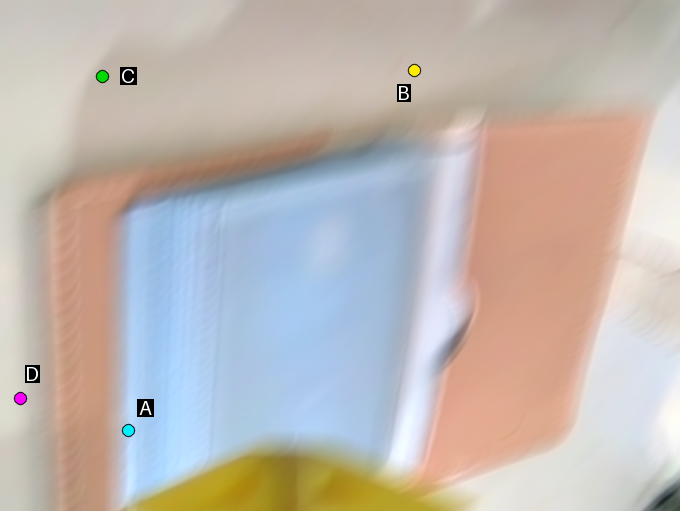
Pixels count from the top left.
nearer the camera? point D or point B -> That would be point D.
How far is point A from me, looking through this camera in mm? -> It's about 140 millimeters away.
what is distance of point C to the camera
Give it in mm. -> It's roughly 119 millimeters from the lens.
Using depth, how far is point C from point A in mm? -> Estimated: 63 millimeters.
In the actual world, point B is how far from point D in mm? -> Just about 103 millimeters.
